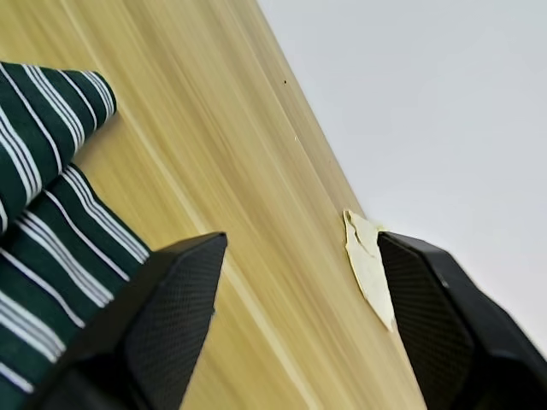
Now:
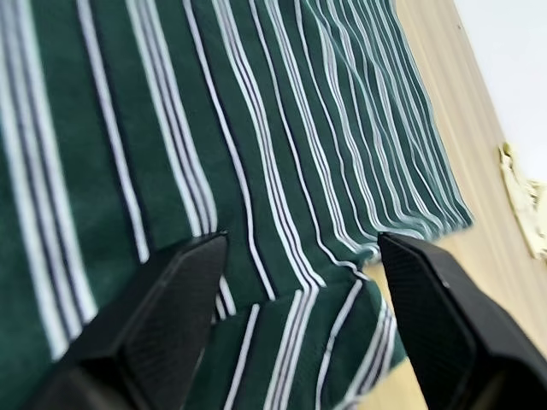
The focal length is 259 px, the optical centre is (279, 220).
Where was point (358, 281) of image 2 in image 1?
out of view
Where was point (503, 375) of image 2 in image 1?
on the gripper
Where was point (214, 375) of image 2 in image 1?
out of view
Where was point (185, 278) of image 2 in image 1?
on the gripper
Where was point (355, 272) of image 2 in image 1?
out of view
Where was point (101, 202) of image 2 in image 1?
out of view
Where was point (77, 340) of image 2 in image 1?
on the gripper
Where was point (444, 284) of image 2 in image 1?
on the gripper
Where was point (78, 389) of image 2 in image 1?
on the gripper
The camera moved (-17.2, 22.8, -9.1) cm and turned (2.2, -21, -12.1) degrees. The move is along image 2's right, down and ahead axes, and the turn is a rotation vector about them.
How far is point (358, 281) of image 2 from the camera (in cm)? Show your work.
Same point in image 1: out of view, so can't triangulate
Estimated depth ≈ 12.7 cm
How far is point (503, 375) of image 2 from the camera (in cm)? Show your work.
Same point in image 1: it moves with the camera, so can't triangulate
Estimated depth ≈ 4.9 cm
